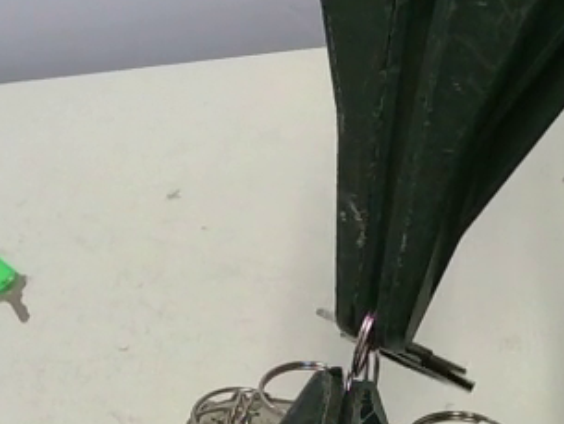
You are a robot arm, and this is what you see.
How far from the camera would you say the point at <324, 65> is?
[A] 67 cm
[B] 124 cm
A

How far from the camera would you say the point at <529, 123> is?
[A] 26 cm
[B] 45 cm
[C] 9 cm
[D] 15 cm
D

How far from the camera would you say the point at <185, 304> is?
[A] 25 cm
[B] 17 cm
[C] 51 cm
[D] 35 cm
C

